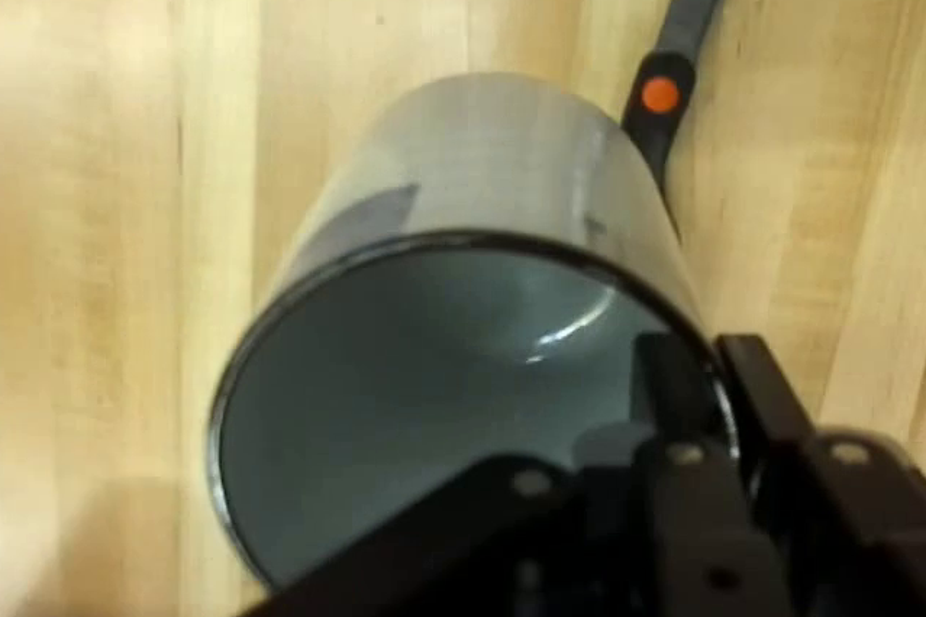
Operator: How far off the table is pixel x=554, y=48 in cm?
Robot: It's 0.0 cm up.
